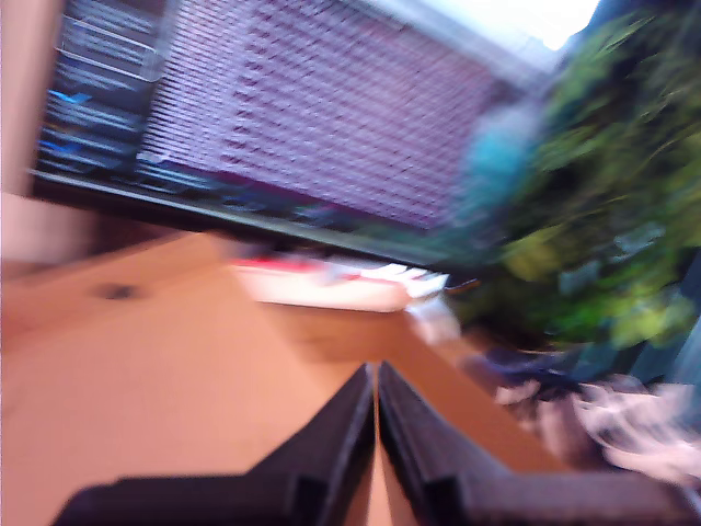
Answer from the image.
In camera coordinates, the surface at <472, 37> has a depth of five hundred sixty-four millimetres.
In camera coordinates, the surface at <325, 253> has a depth of five hundred seventy-one millimetres.
In camera coordinates, the surface at <436, 460> has a depth of eighty-two millimetres.
In camera coordinates, the surface at <156, 377> has a depth of three hundred nine millimetres.
